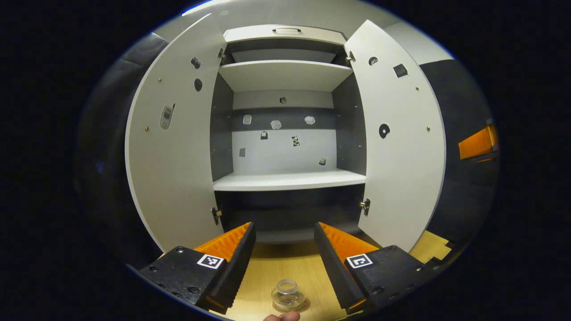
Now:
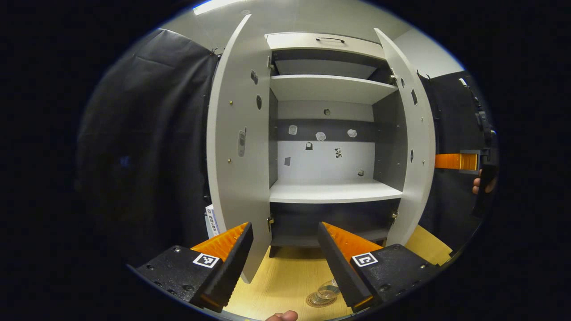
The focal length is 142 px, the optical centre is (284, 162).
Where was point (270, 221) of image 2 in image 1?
[217, 213]
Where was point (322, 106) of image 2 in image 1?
[278, 95]
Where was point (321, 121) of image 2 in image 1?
[277, 109]
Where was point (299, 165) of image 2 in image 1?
[255, 156]
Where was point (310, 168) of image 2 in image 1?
[266, 158]
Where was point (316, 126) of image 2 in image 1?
[272, 115]
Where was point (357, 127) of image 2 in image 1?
[316, 114]
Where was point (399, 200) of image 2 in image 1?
[364, 186]
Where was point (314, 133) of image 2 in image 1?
[269, 122]
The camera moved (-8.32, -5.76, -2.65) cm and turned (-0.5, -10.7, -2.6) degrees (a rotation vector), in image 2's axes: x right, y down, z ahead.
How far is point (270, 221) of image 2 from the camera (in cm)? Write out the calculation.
Match in image 1: (217, 213)
Lens distortion: too large to triangulate
Estimated depth ≈ 40.3 cm
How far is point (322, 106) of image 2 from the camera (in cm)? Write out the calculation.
Match in image 1: (278, 95)
Lens distortion: too large to triangulate
Estimated depth ≈ 62.4 cm
